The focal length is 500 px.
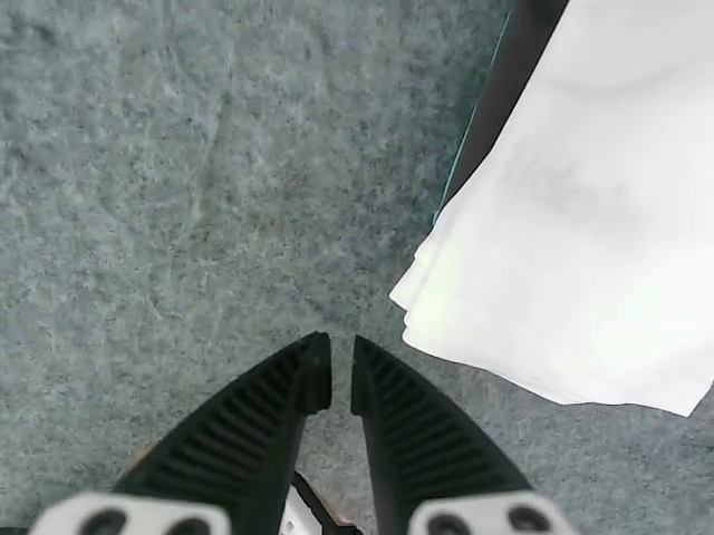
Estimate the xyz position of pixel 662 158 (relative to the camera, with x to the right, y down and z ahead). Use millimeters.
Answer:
(101, -37, 173)

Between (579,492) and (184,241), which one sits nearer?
(184,241)

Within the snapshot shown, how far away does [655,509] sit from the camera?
295 millimetres

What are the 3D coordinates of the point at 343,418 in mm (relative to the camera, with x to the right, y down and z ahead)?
(-13, 80, 265)

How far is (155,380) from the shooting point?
254 millimetres

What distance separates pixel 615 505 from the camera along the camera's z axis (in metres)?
0.29

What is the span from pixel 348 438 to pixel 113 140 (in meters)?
0.18

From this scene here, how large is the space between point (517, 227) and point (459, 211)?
21 millimetres

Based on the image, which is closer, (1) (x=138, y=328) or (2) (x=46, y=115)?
(2) (x=46, y=115)

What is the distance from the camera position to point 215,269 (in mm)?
237

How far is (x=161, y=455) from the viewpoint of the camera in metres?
0.09

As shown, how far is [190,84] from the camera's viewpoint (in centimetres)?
21.2

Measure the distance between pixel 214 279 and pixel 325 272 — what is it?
0.05m

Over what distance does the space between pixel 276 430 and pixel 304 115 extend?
0.15 metres

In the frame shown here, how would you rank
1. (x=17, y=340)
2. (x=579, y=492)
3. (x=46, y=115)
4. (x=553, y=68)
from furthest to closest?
(x=579, y=492) → (x=17, y=340) → (x=46, y=115) → (x=553, y=68)

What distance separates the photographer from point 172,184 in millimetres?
224

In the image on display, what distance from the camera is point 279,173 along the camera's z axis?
0.23m

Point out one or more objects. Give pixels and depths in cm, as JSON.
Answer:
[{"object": "folded white shirt", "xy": [580, 213], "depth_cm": 17.7}]
